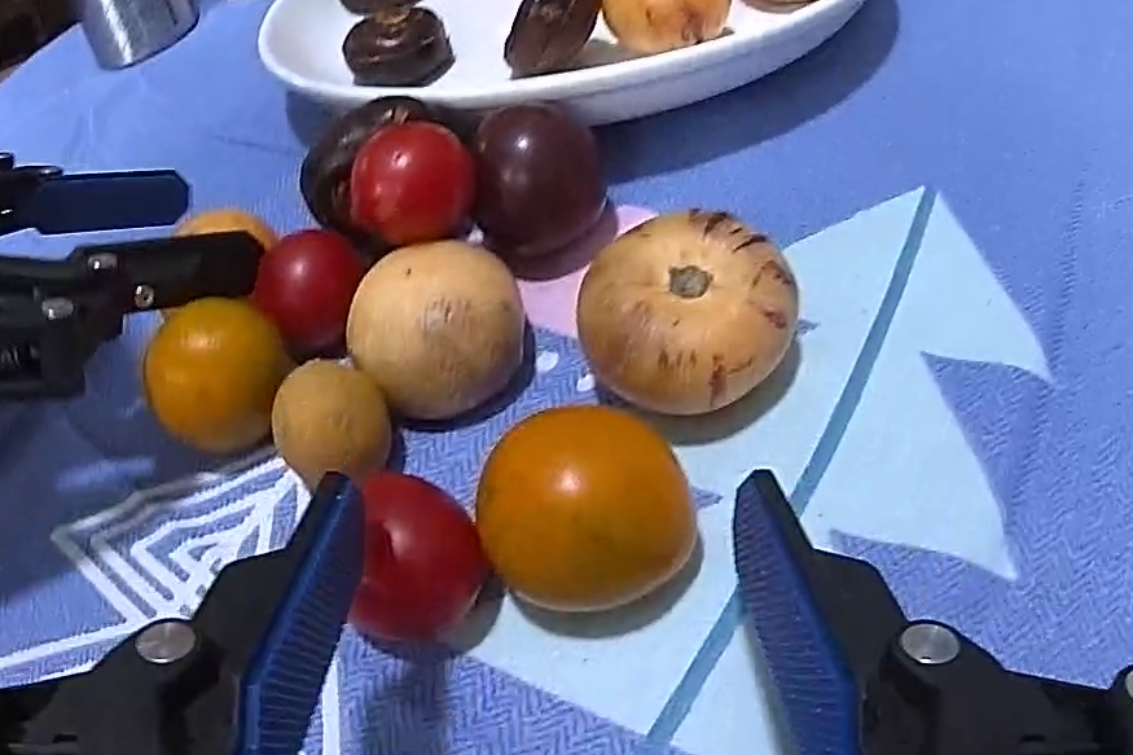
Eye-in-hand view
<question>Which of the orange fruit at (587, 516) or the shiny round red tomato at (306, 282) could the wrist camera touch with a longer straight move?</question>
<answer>the shiny round red tomato</answer>
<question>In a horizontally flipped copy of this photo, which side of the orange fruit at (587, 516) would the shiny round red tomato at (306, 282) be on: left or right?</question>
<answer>right</answer>
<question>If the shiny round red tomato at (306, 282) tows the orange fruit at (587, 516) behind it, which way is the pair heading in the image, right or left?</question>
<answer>left</answer>
